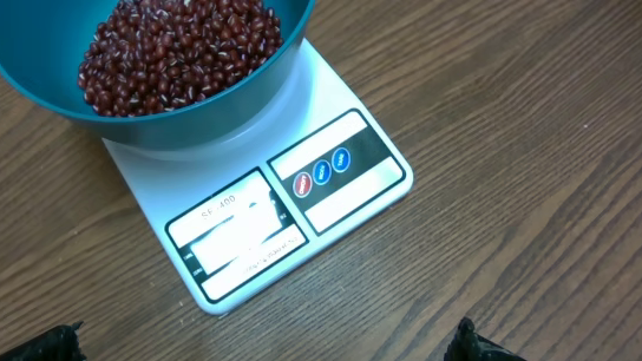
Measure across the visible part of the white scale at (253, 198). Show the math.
Real size ≈ 15.2 cm
Edge pixels: (156, 232), (364, 107)
Apparent size = √((364 - 156)² + (232 - 107)²) = 243 px
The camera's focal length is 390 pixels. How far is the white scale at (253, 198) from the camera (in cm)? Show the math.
Depth = focal length × real size / apparent size = 390 × 15.2 / 243 = 24.4 cm
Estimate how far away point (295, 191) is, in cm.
23.2
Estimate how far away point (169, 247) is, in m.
0.226
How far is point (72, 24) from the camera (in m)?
0.235
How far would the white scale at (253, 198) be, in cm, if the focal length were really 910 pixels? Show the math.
Depth = focal length × real size / apparent size = 910 × 15.2 / 243 = 56.9 cm
